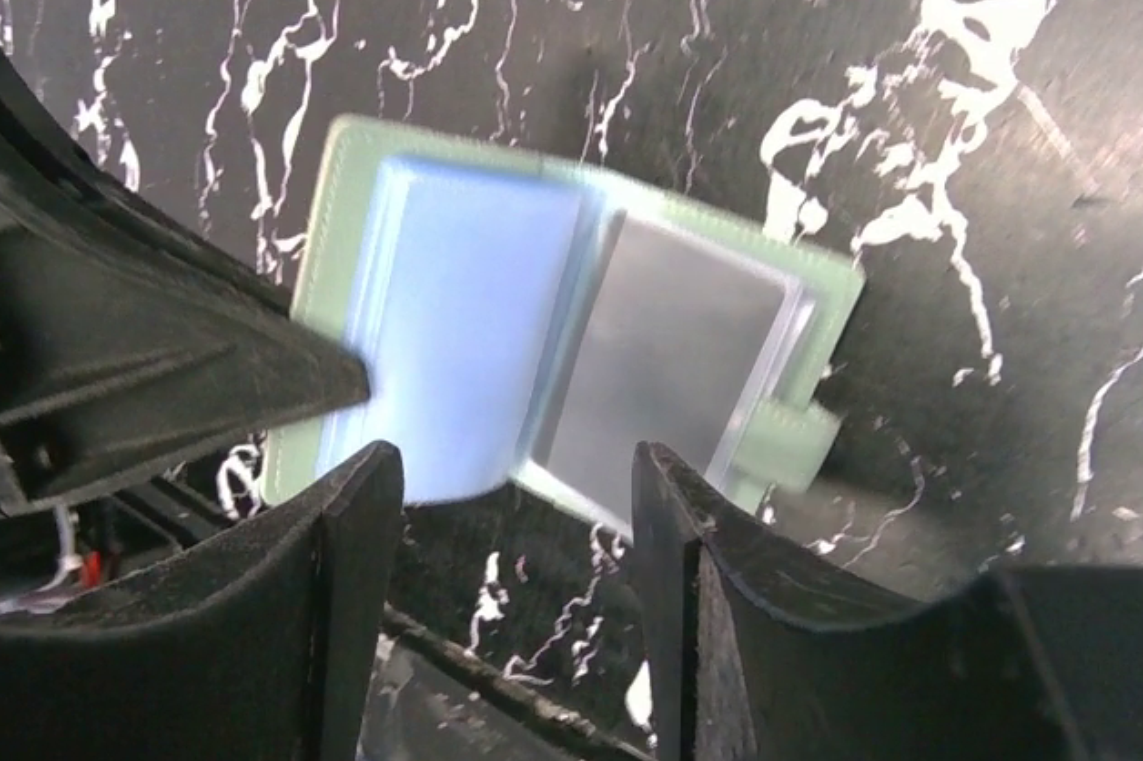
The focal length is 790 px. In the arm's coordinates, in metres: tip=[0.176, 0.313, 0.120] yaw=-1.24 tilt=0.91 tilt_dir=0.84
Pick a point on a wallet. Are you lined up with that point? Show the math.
Wallet: at (576, 317)
Spot straight below the gripper: (664, 406)
Error right in the picture ~ -0.026 m
Error up in the picture ~ 0.024 m
Picture right, in the arm's axes = (cos(yaw), sin(yaw)) = (cos(-1.24), sin(-1.24)) = (0.325, -0.946)
Picture up, in the arm's axes = (-sin(yaw), cos(yaw)) = (0.946, 0.325)
Move = error right * picture right + error up * picture up = -0.026 * (0.325, -0.946) + 0.024 * (0.946, 0.325) = (0.014, 0.032) m
Goal = tip + move = (0.176, 0.313) + (0.014, 0.032) = (0.190, 0.345) m
Distance to move = sqrt(0.014**2 + 0.032**2) = 0.035 m
Lined up (within 0.02 m)? 0.035 >= 0.02, so no
